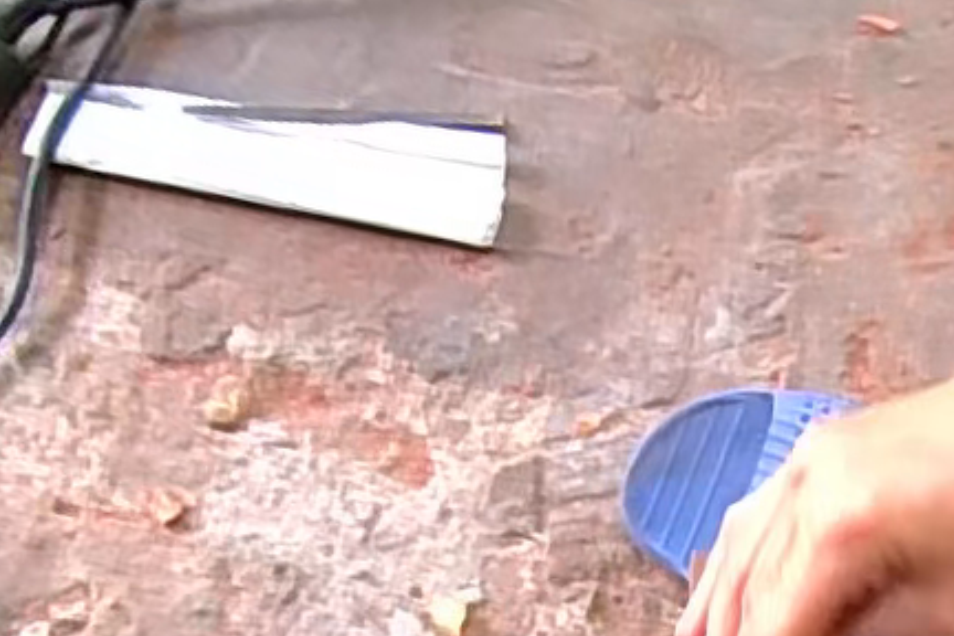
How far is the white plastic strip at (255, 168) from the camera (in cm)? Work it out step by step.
Opposite edges: (74, 113), (507, 196)
Physical size ~ 19.3 cm
Size in the image = sqrt((507 - 74)**2 + (196 - 113)**2) = 441 px
Focal length ~ 1270 px
Distance = focal length * physical size / size in the image = 1270 * 19.3 / 441 = 55.6 cm
